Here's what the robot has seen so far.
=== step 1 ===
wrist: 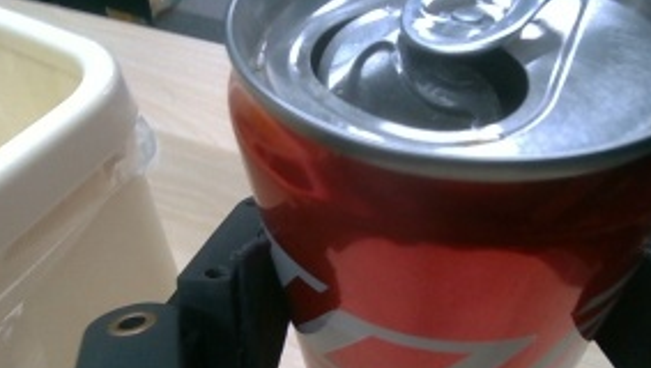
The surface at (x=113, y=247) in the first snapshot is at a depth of 15.7 cm.
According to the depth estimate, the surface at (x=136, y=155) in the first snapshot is 15.5 cm from the camera.
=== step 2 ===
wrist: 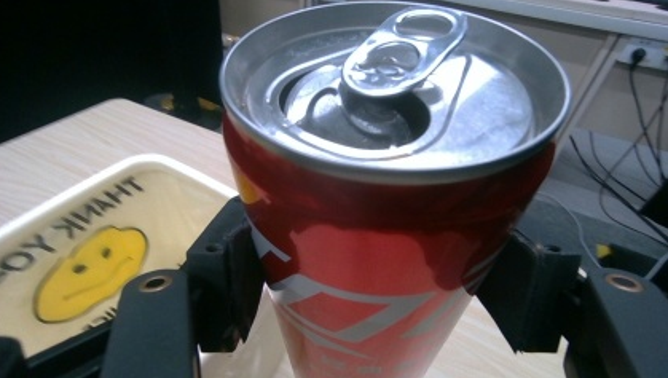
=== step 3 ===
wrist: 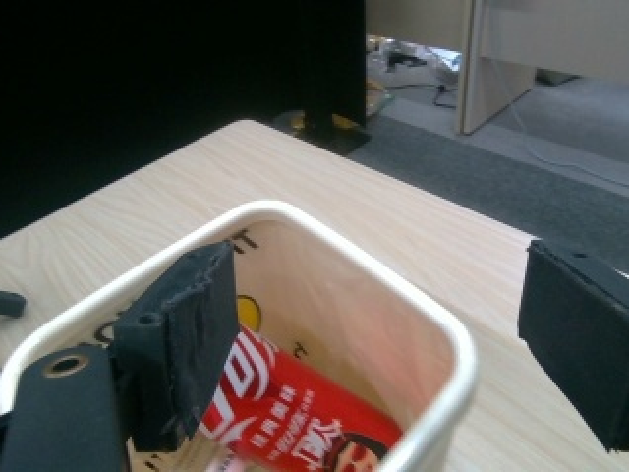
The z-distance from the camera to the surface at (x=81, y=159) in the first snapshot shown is 13.3 cm.
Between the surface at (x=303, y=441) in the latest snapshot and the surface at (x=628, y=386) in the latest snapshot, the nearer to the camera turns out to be the surface at (x=628, y=386) in the latest snapshot.
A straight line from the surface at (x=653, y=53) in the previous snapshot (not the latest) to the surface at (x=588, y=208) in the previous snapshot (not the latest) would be 63.6 cm long.
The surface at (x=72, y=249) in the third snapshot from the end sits 14.1 cm from the camera.
